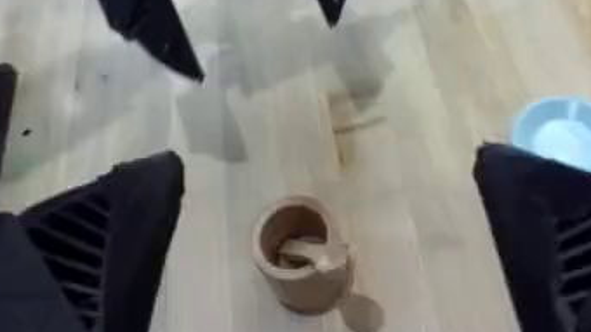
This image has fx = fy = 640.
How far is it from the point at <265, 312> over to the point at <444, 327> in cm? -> 12.2 centimetres
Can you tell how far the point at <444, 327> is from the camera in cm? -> 42.2 centimetres
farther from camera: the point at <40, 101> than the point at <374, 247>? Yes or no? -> yes
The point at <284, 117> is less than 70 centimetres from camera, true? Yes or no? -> yes
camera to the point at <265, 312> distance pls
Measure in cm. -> 45.3 centimetres
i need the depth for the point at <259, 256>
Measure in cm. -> 41.1 centimetres
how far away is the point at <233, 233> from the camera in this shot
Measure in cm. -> 48.8 centimetres
